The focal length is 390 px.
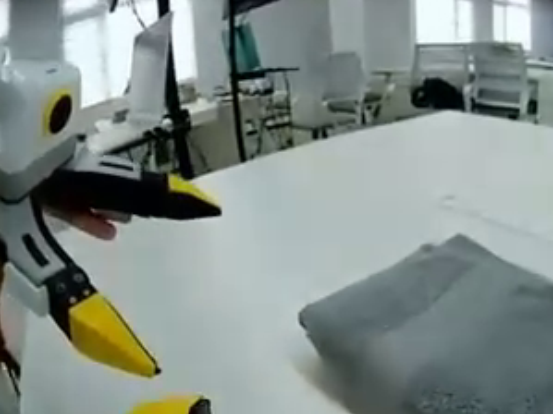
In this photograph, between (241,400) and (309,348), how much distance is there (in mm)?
74

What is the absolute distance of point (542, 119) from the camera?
7.400 feet

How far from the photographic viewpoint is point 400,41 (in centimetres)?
425.0

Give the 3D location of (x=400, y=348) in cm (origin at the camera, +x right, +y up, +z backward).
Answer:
(7.7, -9.2, -23.3)

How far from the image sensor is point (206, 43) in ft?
14.27

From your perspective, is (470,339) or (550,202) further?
(550,202)

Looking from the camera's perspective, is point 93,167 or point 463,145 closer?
point 93,167

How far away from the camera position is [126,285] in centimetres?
47.8

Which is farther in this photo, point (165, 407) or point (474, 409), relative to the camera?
point (474, 409)

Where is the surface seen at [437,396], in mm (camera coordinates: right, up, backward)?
(84, -108, -188)

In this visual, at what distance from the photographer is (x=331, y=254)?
44.6 centimetres

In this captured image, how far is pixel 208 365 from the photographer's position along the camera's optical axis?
0.32 meters

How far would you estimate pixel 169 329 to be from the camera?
1.232ft

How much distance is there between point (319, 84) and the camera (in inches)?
147.87

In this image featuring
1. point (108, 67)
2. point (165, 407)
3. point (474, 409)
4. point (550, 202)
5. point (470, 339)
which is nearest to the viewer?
point (165, 407)

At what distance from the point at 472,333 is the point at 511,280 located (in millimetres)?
73

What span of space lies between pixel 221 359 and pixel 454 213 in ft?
1.15

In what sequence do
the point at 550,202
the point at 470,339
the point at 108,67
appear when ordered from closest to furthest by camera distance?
1. the point at 470,339
2. the point at 550,202
3. the point at 108,67

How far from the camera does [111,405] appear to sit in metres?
0.29

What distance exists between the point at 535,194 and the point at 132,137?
79.4 centimetres

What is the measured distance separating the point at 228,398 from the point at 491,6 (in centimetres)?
702.0

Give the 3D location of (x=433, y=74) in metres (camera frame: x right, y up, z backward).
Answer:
(1.169, 1.069, -2.786)

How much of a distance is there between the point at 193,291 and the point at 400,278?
0.784 ft
